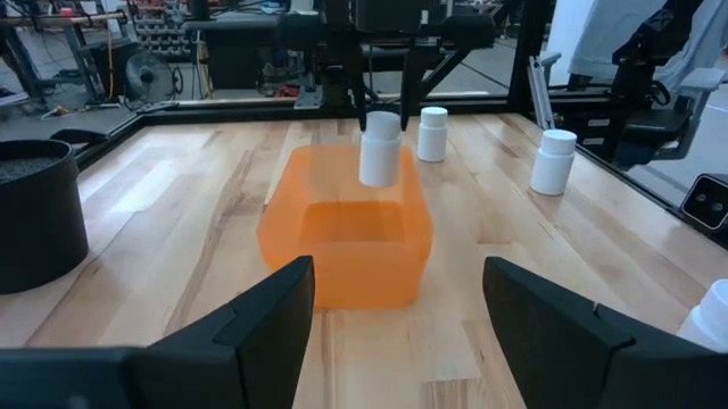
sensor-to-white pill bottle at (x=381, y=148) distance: 36.4 cm.
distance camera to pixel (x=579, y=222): 40.5 cm.
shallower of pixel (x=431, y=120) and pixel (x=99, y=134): Pixel (x=431, y=120).
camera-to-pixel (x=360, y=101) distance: 35.6 cm.
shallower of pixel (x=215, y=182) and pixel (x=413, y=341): Pixel (x=413, y=341).
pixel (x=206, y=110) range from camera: 72.3 cm.
